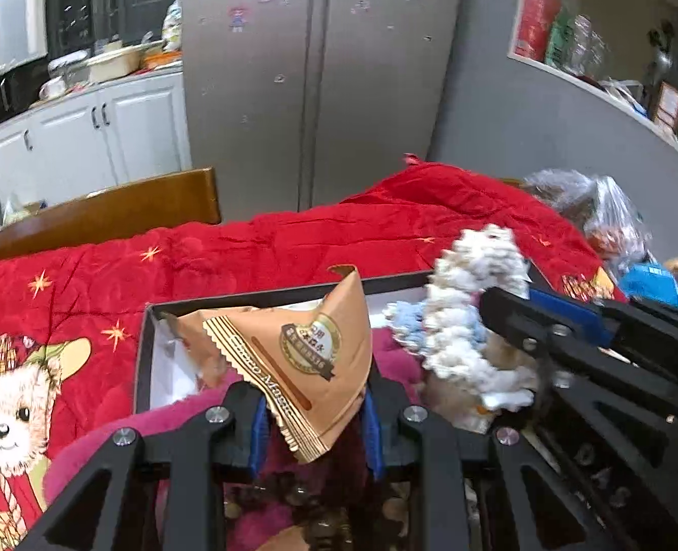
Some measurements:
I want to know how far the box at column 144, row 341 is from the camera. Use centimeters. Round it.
about 15 centimeters
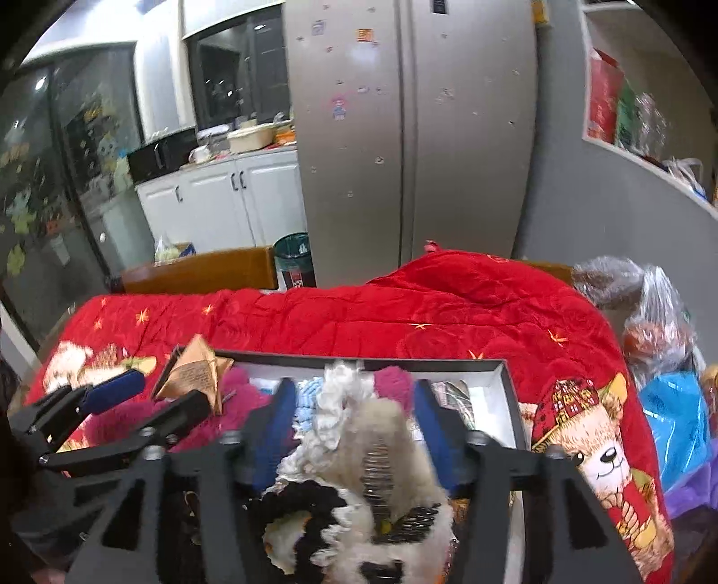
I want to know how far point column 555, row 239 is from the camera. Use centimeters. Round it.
about 79 centimeters
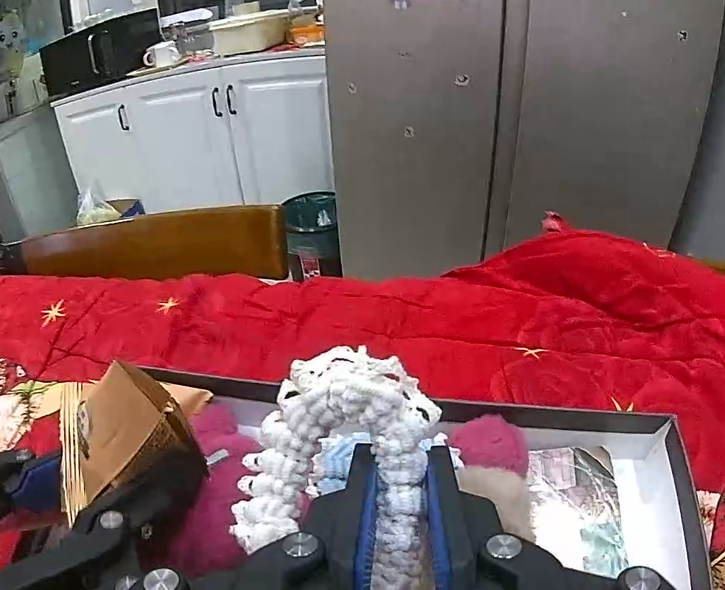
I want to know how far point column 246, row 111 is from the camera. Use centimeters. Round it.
about 145 centimeters
